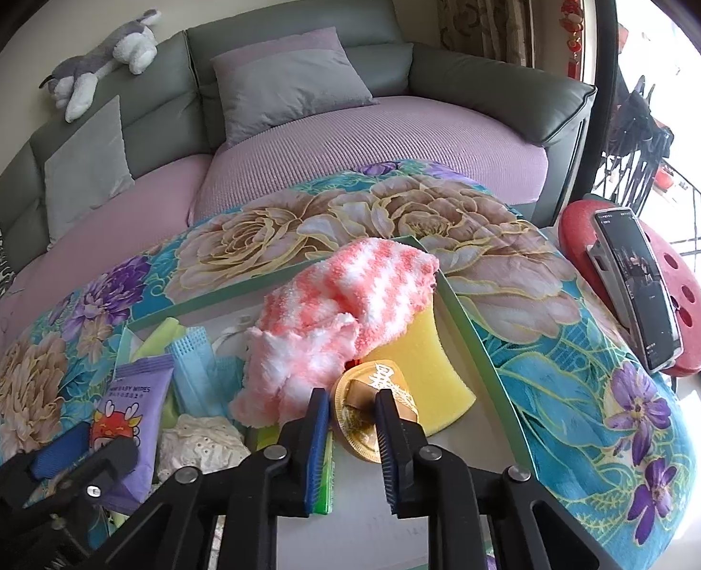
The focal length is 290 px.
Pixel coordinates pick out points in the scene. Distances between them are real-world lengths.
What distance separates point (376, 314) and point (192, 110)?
3.296 feet

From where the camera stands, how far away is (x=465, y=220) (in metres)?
0.29

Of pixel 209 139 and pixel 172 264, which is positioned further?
pixel 209 139

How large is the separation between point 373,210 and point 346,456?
0.26 metres

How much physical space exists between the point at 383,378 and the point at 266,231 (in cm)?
26.0

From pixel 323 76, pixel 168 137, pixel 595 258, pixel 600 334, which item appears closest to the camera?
pixel 600 334

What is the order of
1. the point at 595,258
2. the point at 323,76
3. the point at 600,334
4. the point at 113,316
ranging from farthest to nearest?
the point at 323,76 > the point at 113,316 > the point at 595,258 > the point at 600,334

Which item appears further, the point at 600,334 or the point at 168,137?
the point at 168,137

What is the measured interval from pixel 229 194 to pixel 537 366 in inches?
19.87

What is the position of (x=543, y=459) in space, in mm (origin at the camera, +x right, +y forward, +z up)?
(126, 133, -107)

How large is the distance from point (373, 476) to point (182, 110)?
1073 mm

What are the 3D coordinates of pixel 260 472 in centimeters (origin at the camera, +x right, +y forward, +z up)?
(-2.3, 6.0, -4.7)

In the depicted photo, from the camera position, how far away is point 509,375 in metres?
0.17

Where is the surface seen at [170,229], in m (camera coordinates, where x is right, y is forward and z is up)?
(-0.326, 0.458, 0.111)

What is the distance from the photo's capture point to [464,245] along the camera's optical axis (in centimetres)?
25.8

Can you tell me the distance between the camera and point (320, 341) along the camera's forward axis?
132 millimetres

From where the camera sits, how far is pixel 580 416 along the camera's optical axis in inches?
5.43

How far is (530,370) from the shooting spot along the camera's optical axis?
6.61 inches

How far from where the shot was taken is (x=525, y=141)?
1.795 ft

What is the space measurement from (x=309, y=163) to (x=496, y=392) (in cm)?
45.2

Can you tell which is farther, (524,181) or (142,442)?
(524,181)

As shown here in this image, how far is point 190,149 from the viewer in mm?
789

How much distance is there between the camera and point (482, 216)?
0.29m
